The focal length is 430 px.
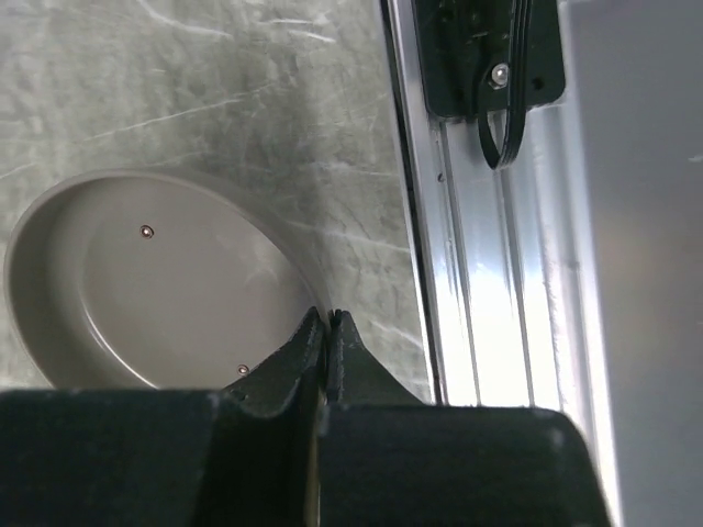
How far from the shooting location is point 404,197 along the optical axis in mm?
232

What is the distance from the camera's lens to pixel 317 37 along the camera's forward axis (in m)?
0.227

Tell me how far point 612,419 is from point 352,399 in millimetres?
226

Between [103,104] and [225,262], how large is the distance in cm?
15.0

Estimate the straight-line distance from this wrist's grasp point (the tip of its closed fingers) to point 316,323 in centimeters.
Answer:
2.3

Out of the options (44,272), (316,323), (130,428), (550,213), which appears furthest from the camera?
(550,213)

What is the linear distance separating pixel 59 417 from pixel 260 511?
0.031 meters

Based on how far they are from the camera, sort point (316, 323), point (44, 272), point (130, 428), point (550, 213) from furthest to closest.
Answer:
point (550, 213), point (44, 272), point (316, 323), point (130, 428)

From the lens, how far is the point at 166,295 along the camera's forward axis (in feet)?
0.526

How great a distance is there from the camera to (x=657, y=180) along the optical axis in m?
0.225

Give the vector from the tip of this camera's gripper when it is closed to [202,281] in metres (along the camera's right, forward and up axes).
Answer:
(-0.048, 0.008, 0.012)

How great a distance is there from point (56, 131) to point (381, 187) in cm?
18.3

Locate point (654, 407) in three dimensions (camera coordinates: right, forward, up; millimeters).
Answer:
(169, 236, -79)

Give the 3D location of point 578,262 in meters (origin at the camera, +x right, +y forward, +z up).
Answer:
(0.122, 0.229, 0.002)

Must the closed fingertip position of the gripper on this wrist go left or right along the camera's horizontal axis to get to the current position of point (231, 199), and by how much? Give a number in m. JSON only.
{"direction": "left", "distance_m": 0.030}

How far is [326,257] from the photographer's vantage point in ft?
0.775

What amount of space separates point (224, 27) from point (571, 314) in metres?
0.243

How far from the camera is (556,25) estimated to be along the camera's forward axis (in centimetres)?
21.4

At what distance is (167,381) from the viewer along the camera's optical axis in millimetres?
172

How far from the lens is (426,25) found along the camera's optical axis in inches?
8.51

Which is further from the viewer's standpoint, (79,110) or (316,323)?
(79,110)

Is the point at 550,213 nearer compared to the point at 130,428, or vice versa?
the point at 130,428

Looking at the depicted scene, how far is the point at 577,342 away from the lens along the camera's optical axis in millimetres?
233

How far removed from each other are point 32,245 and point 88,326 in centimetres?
3.8

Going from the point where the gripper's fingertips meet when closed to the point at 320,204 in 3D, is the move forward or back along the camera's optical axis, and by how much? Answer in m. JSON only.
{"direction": "forward", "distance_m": 0.085}

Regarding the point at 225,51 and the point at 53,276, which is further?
the point at 225,51

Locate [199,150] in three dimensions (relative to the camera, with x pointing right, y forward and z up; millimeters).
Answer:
(-82, 234, 63)
